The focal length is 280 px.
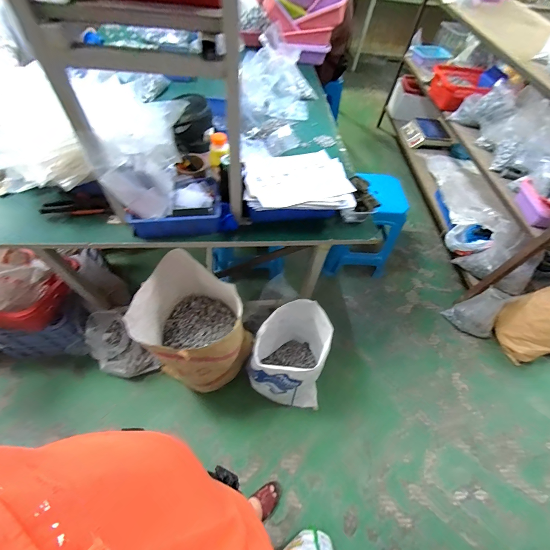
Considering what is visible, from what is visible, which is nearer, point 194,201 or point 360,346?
point 194,201

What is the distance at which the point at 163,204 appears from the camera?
76.6 centimetres

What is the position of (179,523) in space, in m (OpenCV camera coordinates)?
(-0.070, 0.183, 0.204)

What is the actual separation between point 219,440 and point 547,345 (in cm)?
153.4

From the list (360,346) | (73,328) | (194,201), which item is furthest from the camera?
(360,346)

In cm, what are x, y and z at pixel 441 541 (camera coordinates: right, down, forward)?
(59.3, 95.0, 99.2)

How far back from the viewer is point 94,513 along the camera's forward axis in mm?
170

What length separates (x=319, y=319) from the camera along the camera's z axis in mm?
1051

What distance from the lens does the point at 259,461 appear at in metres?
1.121

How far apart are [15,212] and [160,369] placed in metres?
0.795

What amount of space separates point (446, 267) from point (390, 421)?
0.982 m

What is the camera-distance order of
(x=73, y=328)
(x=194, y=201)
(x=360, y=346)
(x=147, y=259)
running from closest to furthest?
(x=194, y=201), (x=73, y=328), (x=360, y=346), (x=147, y=259)

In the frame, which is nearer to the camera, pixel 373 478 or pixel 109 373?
pixel 373 478

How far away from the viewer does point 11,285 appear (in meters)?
1.009

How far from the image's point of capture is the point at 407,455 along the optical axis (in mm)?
1126

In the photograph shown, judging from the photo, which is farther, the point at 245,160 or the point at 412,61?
the point at 412,61

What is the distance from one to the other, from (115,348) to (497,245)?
1.813m

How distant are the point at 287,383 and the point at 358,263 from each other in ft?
2.758

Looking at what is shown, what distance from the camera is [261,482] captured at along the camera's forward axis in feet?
3.458

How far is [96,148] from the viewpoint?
2.207 feet

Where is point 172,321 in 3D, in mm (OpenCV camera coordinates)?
(-424, 194, 1150)

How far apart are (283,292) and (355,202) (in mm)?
659

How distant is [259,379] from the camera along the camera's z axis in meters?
1.062
